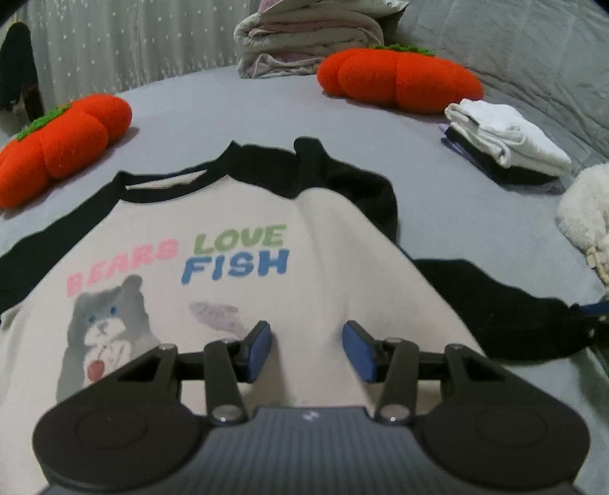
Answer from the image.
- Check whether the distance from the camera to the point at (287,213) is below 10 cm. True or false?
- False.
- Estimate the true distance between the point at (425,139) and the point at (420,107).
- Approximately 12.3 cm.
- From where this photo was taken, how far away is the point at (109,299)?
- Approximately 17.5 cm.
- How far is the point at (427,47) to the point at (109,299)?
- Approximately 103.8 cm.
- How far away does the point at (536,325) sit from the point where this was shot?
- Approximately 15.2 cm.
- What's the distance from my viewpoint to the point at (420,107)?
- Approximately 46.5 cm.
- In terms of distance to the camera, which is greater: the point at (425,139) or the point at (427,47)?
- The point at (427,47).
